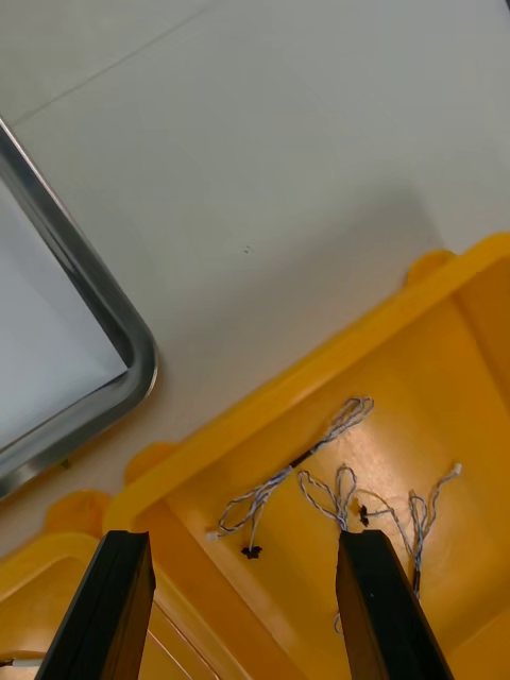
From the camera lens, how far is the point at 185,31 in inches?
10.20

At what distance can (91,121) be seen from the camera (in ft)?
0.85

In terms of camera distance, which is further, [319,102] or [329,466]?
[329,466]

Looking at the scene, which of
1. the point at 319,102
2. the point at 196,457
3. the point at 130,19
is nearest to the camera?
the point at 196,457

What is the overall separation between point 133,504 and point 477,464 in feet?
0.91

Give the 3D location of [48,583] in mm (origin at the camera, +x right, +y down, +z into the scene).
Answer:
(-139, 171, 290)

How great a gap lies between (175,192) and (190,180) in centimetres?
1.3

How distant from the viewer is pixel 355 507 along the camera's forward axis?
0.33m

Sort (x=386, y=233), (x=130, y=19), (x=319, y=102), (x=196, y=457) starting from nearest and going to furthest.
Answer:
(x=196, y=457), (x=130, y=19), (x=319, y=102), (x=386, y=233)

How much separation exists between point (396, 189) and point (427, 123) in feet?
0.17

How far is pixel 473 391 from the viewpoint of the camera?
33.4 cm

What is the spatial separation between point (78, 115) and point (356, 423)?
0.920 ft

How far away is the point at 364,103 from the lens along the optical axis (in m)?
0.29

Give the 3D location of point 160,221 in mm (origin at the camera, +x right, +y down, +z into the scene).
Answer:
(-56, -77, 274)

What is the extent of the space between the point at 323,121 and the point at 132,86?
12.7cm

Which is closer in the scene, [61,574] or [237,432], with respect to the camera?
[237,432]

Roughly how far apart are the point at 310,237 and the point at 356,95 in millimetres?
102

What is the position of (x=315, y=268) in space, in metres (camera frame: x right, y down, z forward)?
(0.049, -0.051, 0.297)

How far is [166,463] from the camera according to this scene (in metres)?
0.23

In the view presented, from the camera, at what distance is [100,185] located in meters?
0.26

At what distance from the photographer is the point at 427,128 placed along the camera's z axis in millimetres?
299

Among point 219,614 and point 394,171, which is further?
point 394,171

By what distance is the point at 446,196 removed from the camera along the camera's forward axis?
0.31 meters
